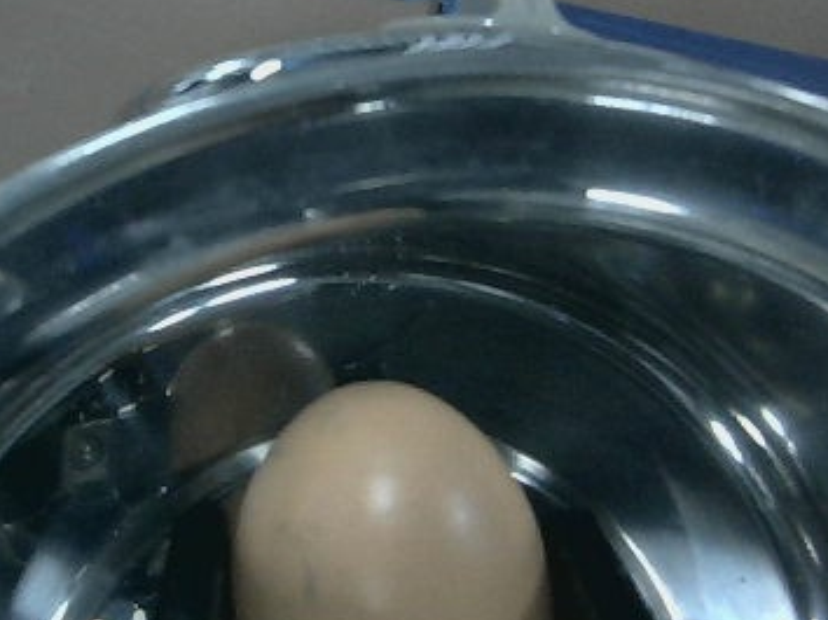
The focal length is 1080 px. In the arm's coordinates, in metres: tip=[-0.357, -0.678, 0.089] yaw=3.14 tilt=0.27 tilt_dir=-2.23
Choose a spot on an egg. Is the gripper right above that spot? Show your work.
Egg: pixel (389, 579)
Where the gripper would land: (382, 579)
Error right in the picture ≈ -0.006 m
Error up in the picture ≈ 0.007 m
Picture right, in the arm's axes = (cos(yaw), sin(yaw)) = (cos(3.14), sin(3.14)) = (-1.000, 0.002)
Picture up, in the arm's axes = (-sin(yaw), cos(yaw)) = (-0.002, -1.000)
Move = error right * picture right + error up * picture up = -0.006 * (-1.000, 0.002) + 0.007 * (-0.002, -1.000) = (0.006, -0.007) m
Target = tip + move = (-0.357, -0.678) + (0.006, -0.007) = (-0.351, -0.685) m
Distance to move = sqrt(0.006^2 + (-0.007)^2) = 0.009 m
Lined up (within 0.02 m)? 0.009 < 0.02, so yes
